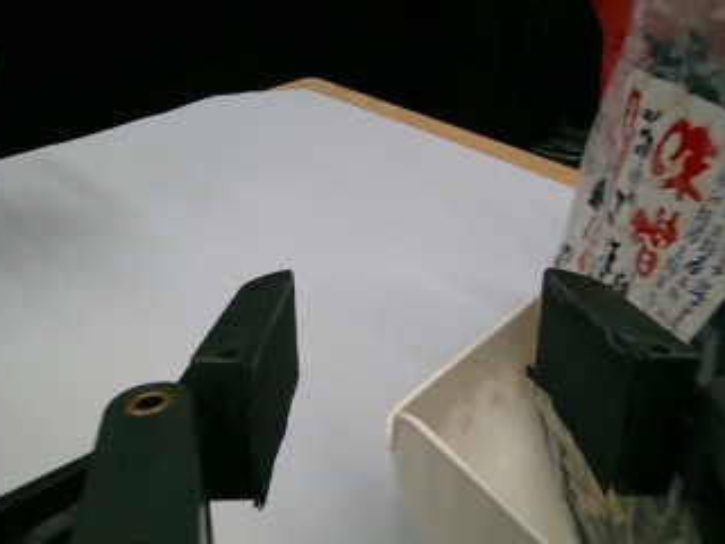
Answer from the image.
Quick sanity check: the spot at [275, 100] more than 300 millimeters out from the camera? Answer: yes
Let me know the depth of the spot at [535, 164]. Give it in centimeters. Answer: 53.5 centimeters
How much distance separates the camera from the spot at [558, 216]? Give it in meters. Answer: 0.441 meters
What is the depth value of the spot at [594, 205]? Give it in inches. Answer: 8.0 inches
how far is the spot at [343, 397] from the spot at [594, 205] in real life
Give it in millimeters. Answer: 174 millimeters
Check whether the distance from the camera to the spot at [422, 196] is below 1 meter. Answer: yes
